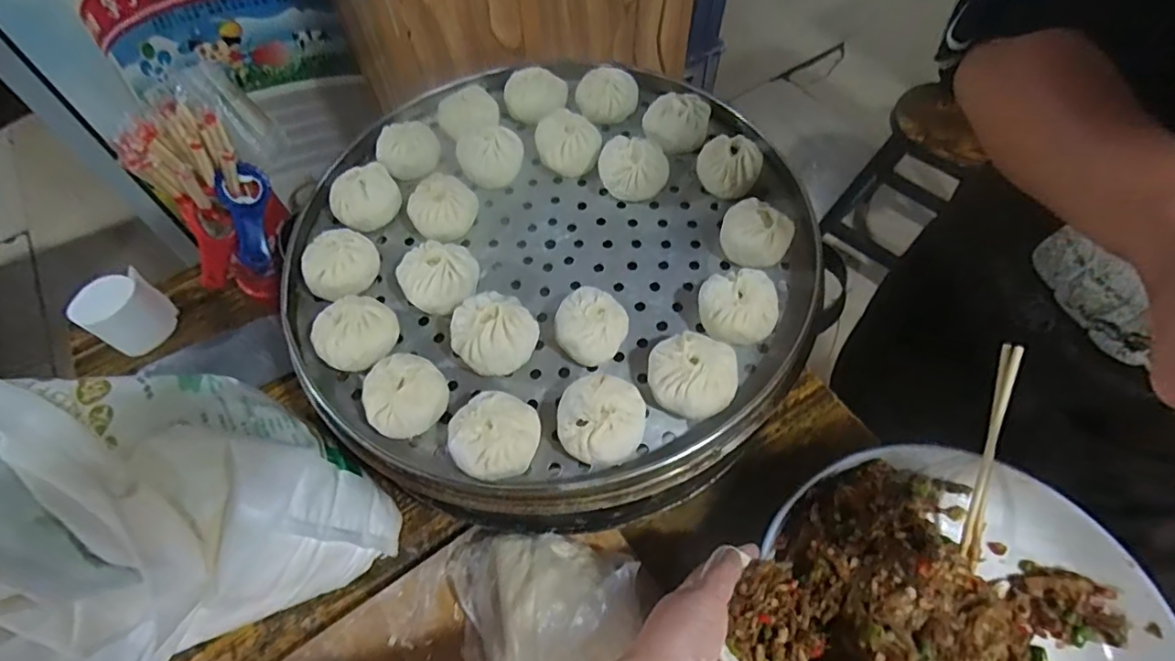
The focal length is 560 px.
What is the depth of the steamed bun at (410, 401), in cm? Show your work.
Endpoints: (361, 396), (449, 396)
Physical size ≈ 7.1 cm
Size in the image = 449 - 361 = 88 px
Distance = focal length * physical size / size in the image = 560 * 7.1 / 88 = 45.2 cm
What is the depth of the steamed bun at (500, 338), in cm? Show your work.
Endpoints: (450, 333), (539, 333)
Physical size ≈ 7.6 cm
Size in the image = 539 - 450 = 89 px
Distance = focal length * physical size / size in the image = 560 * 7.6 / 89 = 47.8 cm
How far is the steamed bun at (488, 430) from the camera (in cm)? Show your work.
Endpoints: (447, 436), (540, 436)
Physical size ≈ 7.2 cm
Size in the image = 540 - 447 = 93 px
Distance = focal length * physical size / size in the image = 560 * 7.2 / 93 = 43.4 cm
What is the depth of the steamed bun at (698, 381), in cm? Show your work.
Endpoints: (646, 375), (738, 375)
Physical size ≈ 7.4 cm
Size in the image = 738 - 646 = 92 px
Distance = focal length * physical size / size in the image = 560 * 7.4 / 92 = 45.0 cm
